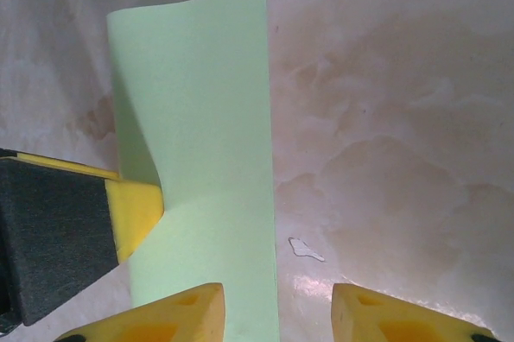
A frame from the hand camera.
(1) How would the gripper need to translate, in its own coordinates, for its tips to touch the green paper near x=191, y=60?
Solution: Go 41 millimeters to the left, 50 millimeters up and 103 millimeters forward.
